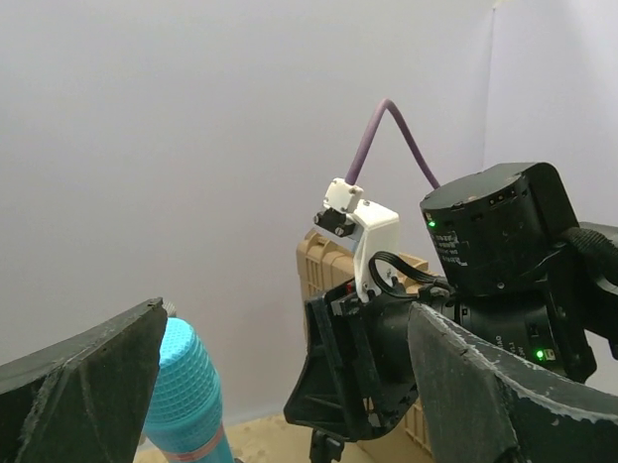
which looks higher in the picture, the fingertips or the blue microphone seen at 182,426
The fingertips are higher in the picture.
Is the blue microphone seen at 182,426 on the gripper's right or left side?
My answer: left.
